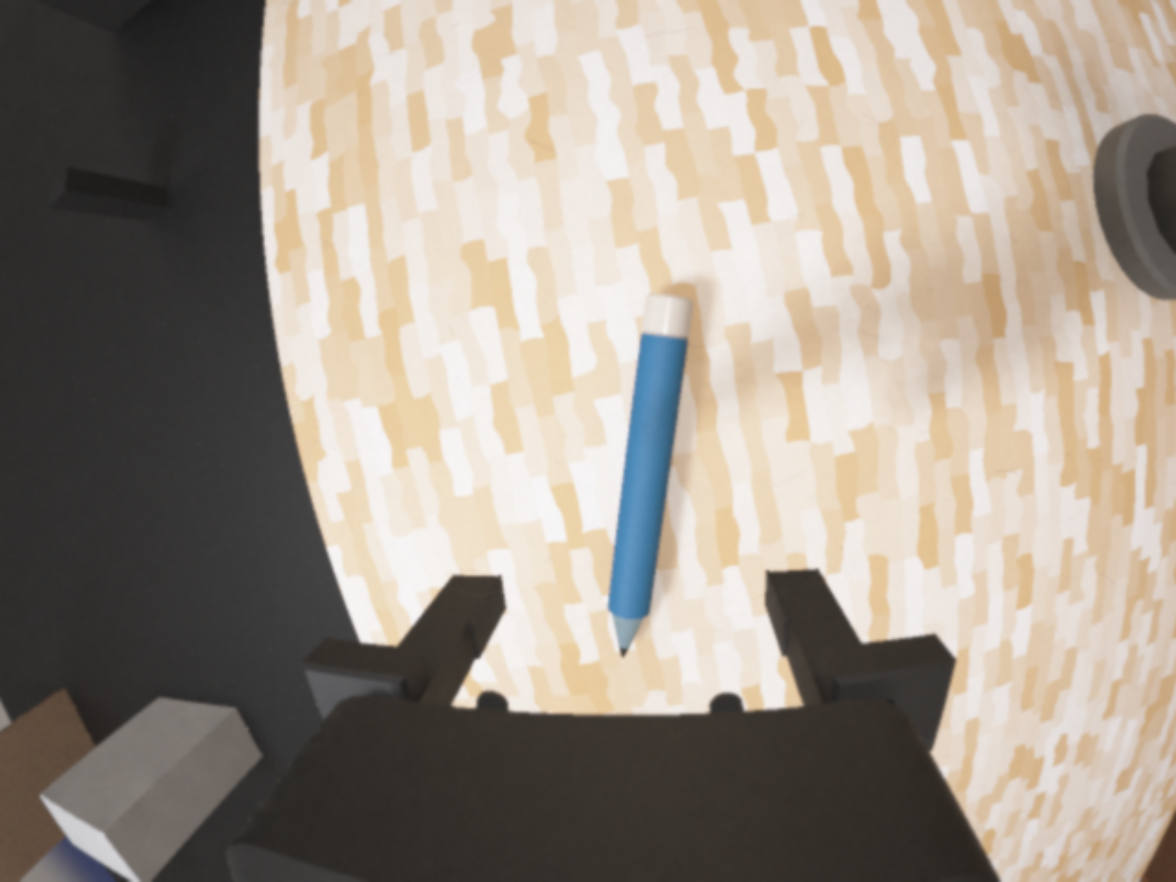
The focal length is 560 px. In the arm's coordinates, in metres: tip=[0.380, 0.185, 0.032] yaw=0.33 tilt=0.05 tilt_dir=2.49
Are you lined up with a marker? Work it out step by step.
Marker: pixel (647, 462)
Spot straight below the gripper: (647, 514)
Gap right in the picture ≈ 0.000 m
Gap up in the picture ≈ 0.019 m
Picture right, in the arm's axes = (cos(yaw), sin(yaw)) = (cos(0.33), sin(0.33)) = (0.946, 0.324)
Picture up, in the arm's axes = (-sin(yaw), cos(yaw)) = (-0.324, 0.946)
Move = gap right × picture right + gap up × picture up = 0.000 × (0.946, 0.324) + 0.019 × (-0.324, 0.946) = (-0.006, 0.018) m
Target = tip + move = (0.380, 0.185) + (-0.006, 0.018) = (0.374, 0.203) m
Length of the move = √((-0.006)² + 0.018²) = 0.019 m
Lined up (within 0.02 m)? 0.019 < 0.02, so yes
